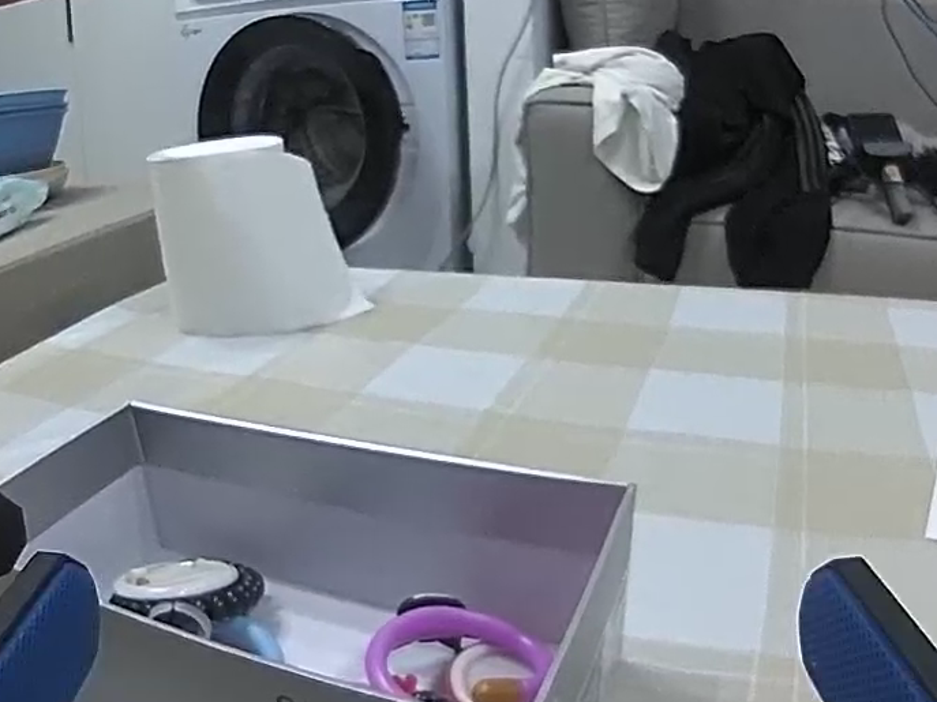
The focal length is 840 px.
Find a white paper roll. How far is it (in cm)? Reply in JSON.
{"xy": [243, 228], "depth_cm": 52.6}
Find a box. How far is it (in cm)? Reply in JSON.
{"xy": [349, 529], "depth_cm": 26.6}
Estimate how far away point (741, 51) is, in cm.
137.7
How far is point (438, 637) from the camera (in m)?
0.242
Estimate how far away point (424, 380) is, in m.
0.462
